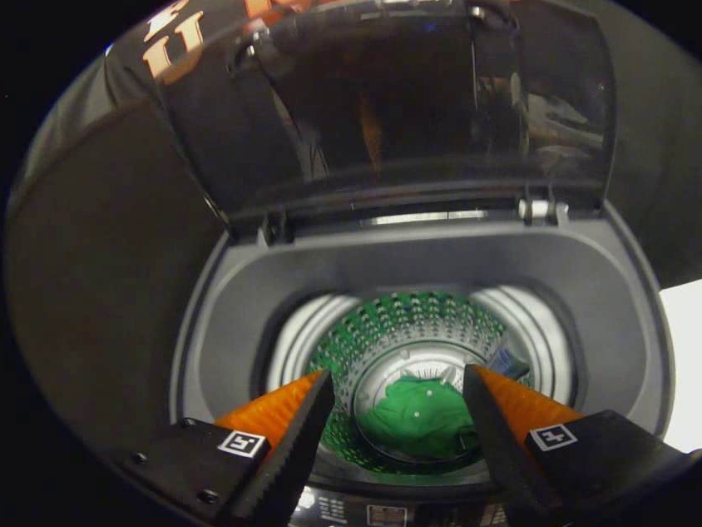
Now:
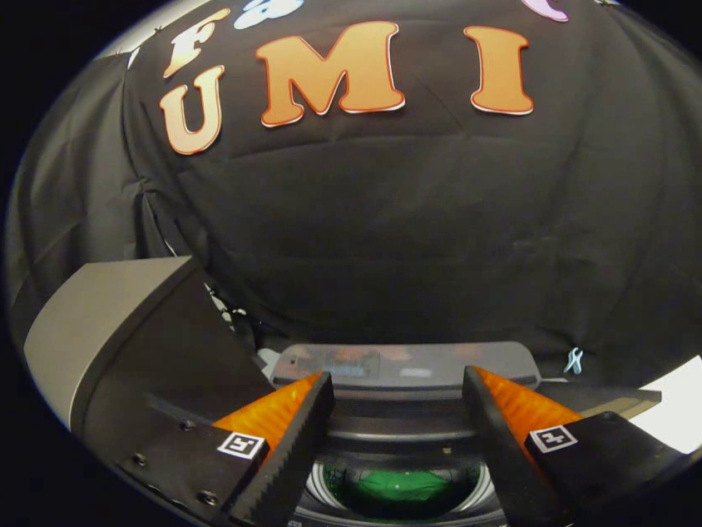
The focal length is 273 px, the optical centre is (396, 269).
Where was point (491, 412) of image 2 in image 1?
on the gripper
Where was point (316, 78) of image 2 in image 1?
out of view
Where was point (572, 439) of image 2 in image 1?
on the gripper
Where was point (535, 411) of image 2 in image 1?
on the gripper
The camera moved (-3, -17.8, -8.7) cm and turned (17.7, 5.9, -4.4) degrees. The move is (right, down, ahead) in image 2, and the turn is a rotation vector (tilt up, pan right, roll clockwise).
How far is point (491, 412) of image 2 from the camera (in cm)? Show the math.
Match in image 1: it moves with the camera, so can't triangulate
Estimated depth: about 9.5 cm
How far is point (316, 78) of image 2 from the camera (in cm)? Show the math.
Match in image 1: out of view, so can't triangulate
Estimated depth: about 48.8 cm
